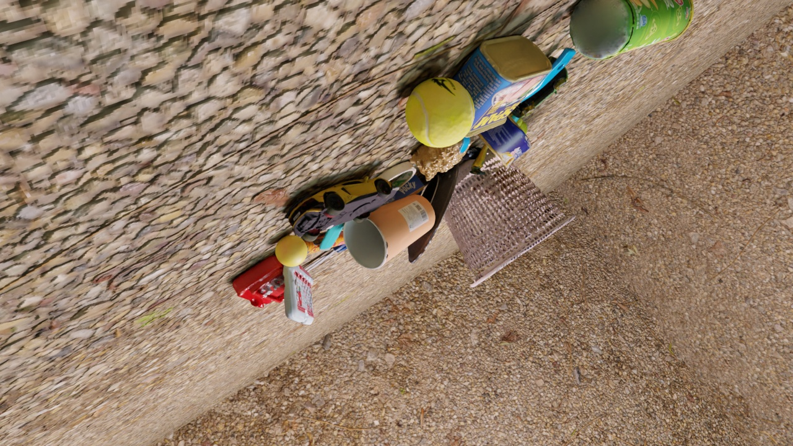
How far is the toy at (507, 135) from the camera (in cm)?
96.7
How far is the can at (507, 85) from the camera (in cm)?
58.6
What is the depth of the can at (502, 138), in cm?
81.5
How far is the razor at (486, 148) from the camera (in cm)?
90.5
